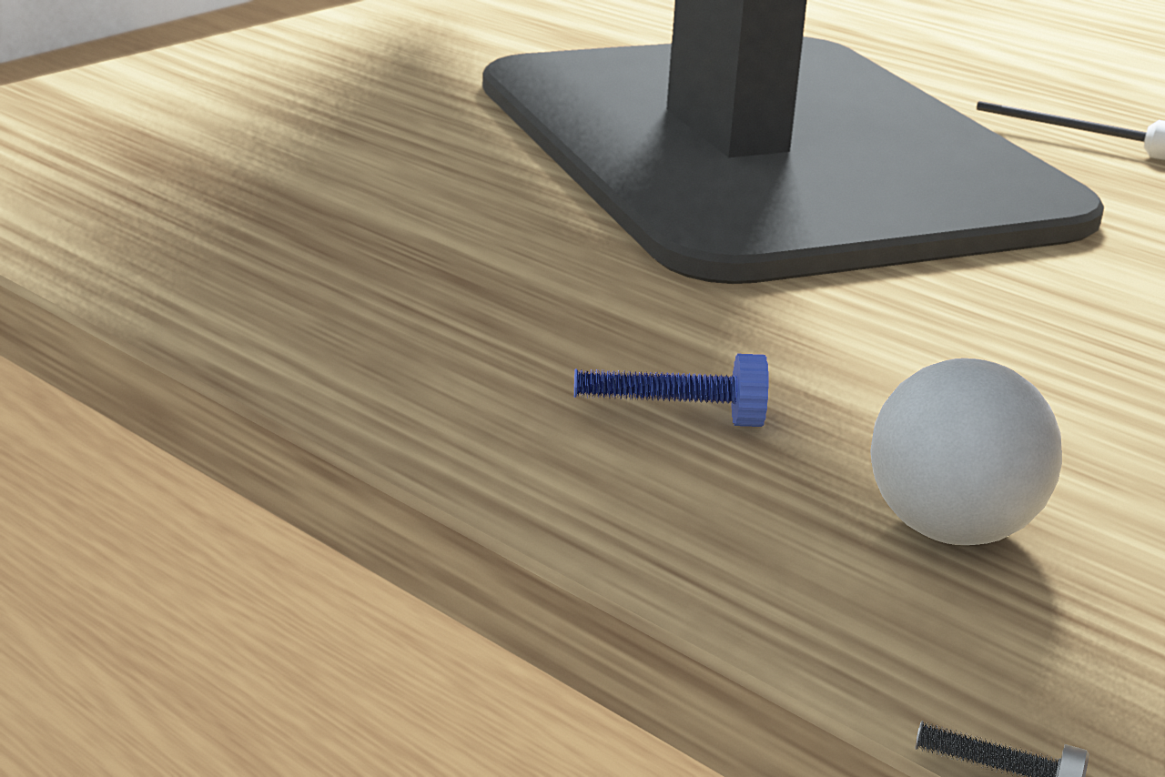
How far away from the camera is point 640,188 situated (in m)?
0.558

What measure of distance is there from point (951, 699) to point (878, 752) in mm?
24

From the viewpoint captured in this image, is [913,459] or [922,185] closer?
[913,459]

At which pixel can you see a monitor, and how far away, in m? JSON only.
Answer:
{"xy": [767, 177], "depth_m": 0.573}

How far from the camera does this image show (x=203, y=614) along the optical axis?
1.556 metres

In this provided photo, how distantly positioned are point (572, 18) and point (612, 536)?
17.33 inches

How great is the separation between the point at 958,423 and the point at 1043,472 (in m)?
0.023

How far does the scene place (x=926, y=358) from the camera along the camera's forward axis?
47.8 centimetres

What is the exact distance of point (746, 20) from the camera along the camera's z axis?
56.6 centimetres

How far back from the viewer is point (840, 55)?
70.8cm

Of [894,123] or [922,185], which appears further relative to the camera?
[894,123]

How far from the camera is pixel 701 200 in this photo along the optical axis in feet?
1.809

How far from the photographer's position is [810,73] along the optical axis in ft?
2.242

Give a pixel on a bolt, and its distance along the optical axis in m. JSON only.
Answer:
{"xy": [1001, 755], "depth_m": 0.314}

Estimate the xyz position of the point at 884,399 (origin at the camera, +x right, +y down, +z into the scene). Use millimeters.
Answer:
(84, 3, 454)

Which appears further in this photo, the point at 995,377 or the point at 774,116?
the point at 774,116

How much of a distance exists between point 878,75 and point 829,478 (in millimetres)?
317

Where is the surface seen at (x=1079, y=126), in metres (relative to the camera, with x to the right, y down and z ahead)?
(0.196, -0.103, 0.646)

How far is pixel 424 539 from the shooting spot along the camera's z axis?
39.9 cm
